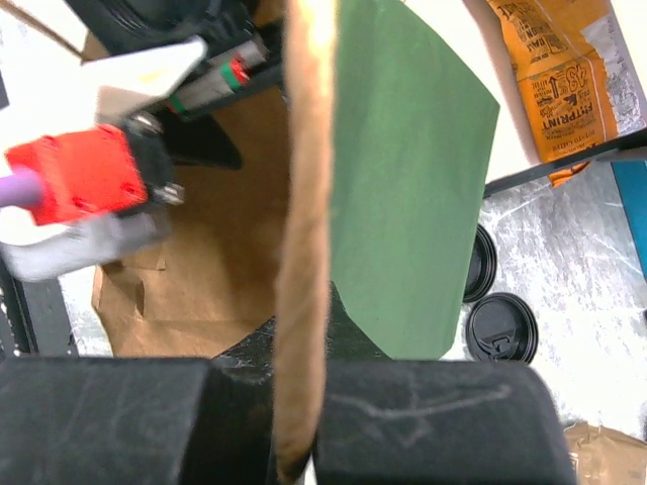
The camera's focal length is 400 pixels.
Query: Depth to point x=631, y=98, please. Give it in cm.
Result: Maybe 45.8 cm.
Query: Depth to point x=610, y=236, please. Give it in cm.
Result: Maybe 53.7 cm.
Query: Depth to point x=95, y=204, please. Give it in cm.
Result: Maybe 9.0 cm.
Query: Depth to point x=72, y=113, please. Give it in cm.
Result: Maybe 9.2 cm.
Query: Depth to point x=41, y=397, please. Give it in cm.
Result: Maybe 3.2 cm.
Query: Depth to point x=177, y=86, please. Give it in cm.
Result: Maybe 13.7 cm.
